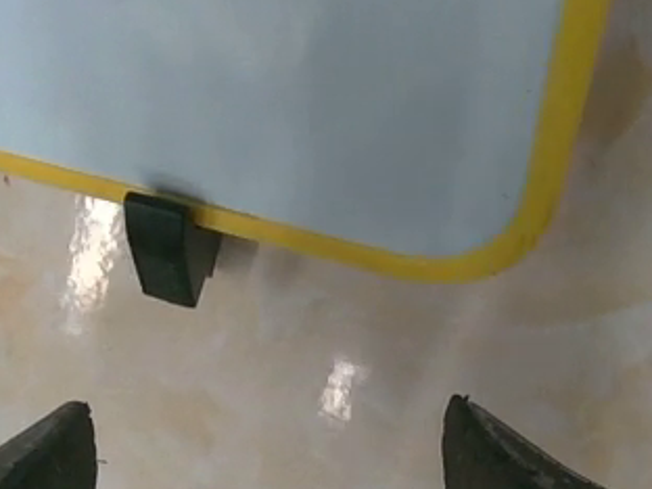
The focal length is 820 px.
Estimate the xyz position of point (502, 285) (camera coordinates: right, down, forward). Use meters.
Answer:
(0.038, 0.009, 0.181)

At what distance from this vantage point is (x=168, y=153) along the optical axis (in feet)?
0.52

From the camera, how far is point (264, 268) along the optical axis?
0.646ft

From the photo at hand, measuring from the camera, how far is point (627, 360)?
6.91 inches

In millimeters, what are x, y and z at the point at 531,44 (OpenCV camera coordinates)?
(28, -28, 117)

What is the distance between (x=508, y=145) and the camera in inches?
5.07

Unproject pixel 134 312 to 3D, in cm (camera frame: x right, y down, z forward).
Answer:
(-5.0, 1.8, 21.0)

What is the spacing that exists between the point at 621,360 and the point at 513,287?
0.03 meters

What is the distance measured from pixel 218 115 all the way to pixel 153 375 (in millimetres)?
89

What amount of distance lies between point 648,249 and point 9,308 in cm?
16.3

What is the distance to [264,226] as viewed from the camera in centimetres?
16.1

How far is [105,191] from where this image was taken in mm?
173

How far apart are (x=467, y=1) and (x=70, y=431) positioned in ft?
0.29

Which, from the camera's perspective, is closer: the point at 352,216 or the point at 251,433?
the point at 352,216

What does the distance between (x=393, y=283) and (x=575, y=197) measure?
0.142 feet

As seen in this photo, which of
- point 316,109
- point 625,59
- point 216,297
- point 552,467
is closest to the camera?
point 552,467

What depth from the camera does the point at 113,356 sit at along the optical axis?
21.4 cm

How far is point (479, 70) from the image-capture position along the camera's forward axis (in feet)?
0.40

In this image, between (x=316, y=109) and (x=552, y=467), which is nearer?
(x=552, y=467)

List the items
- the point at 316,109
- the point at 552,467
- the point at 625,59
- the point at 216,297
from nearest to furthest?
the point at 552,467
the point at 316,109
the point at 625,59
the point at 216,297

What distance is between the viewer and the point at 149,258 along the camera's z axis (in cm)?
17.2

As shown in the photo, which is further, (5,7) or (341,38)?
(5,7)

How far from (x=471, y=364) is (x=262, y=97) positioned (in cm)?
8.1
